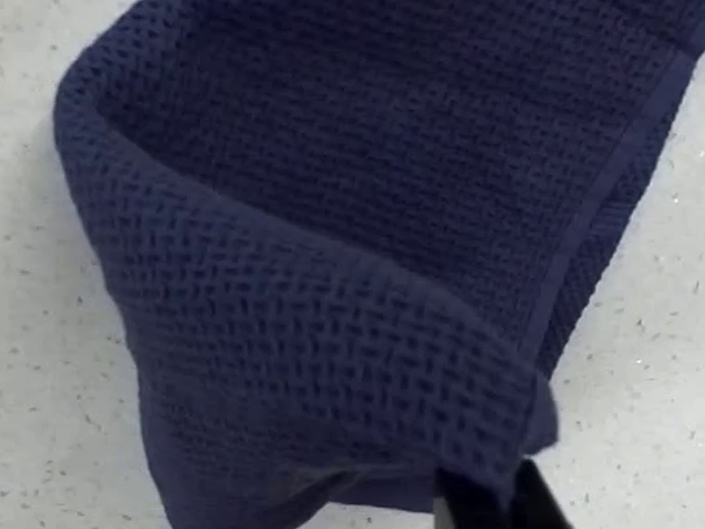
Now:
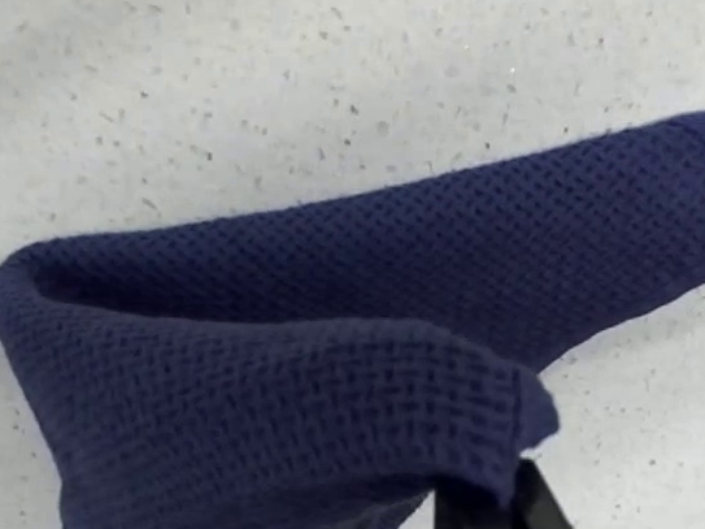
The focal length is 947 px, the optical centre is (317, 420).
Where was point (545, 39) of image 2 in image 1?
out of view
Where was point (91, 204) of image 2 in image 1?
out of view
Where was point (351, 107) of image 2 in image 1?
out of view
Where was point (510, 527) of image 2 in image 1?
on the gripper
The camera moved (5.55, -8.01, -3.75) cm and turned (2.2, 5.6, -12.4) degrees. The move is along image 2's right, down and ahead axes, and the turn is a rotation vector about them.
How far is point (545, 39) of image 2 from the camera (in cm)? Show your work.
Same point in image 1: out of view, so can't triangulate
Depth ≈ 27.7 cm
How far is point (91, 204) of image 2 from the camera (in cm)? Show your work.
Same point in image 1: out of view, so can't triangulate
Depth ≈ 28.7 cm
